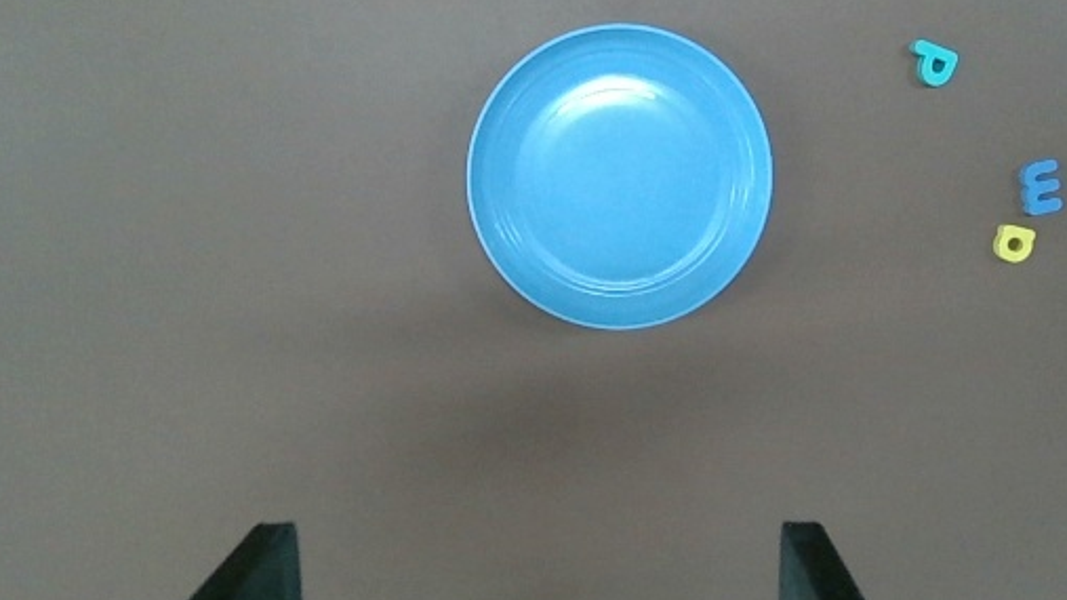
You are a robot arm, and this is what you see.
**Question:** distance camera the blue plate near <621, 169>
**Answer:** 54.5cm

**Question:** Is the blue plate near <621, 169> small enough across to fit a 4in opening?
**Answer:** no

